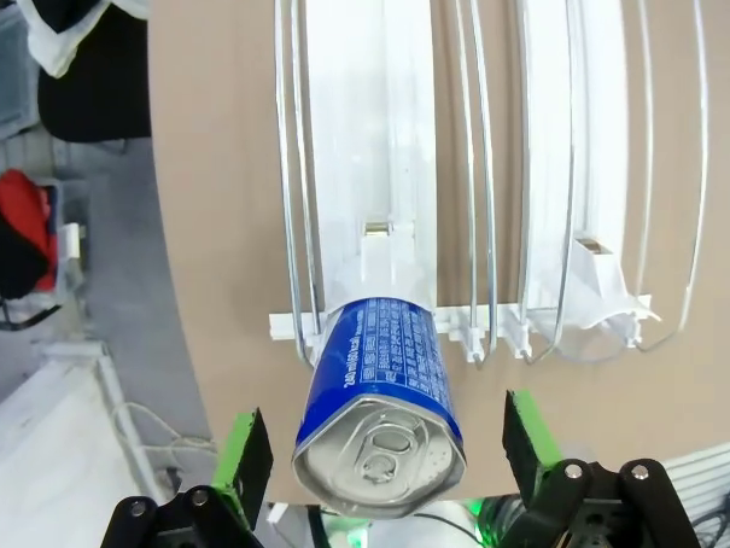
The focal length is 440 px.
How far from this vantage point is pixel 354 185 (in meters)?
0.23

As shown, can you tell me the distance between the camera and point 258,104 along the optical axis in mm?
224

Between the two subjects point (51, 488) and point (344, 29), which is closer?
point (344, 29)

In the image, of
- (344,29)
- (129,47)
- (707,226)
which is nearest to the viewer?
(344,29)

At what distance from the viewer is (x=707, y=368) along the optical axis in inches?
10.66

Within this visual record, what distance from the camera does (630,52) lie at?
0.672 ft

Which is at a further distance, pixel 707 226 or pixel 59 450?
pixel 59 450

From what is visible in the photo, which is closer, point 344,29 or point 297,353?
point 344,29

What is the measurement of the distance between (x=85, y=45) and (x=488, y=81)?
0.80m

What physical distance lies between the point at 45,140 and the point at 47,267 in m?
0.44

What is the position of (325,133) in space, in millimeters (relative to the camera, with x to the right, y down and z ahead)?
(-21, -74, 223)

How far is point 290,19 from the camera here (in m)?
0.21

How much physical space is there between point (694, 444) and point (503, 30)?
1.228ft

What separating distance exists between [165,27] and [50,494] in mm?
1400

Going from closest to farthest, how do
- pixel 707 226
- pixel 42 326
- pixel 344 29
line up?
pixel 344 29 < pixel 707 226 < pixel 42 326

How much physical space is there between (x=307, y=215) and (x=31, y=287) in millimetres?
1225

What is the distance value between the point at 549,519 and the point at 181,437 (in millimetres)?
1604

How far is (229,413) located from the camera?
0.950 ft

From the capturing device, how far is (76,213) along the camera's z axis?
117.1 centimetres

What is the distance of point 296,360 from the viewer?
27.3 cm

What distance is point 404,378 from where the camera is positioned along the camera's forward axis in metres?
0.12

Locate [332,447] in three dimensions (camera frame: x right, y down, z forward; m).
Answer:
(-0.009, 0.049, 0.117)

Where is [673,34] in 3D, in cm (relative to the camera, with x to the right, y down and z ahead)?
(19.5, -15.2, 19.8)
